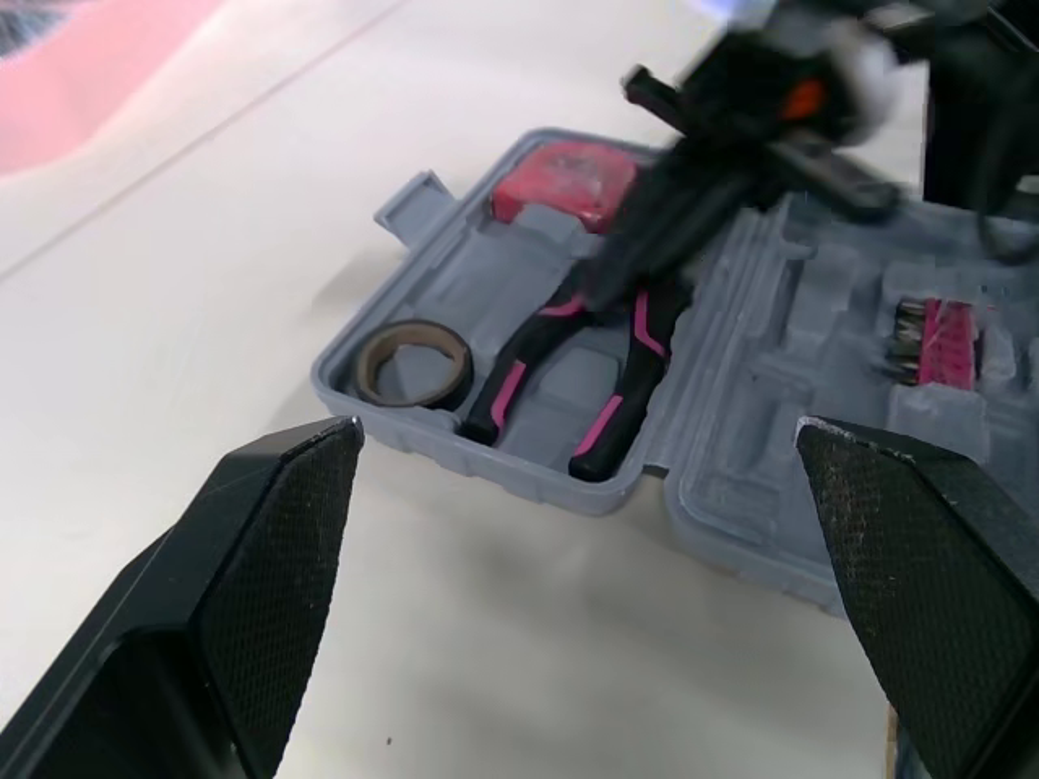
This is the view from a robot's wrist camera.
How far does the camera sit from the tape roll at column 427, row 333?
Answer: about 24.8 centimeters
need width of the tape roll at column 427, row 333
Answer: about 4.5 centimeters
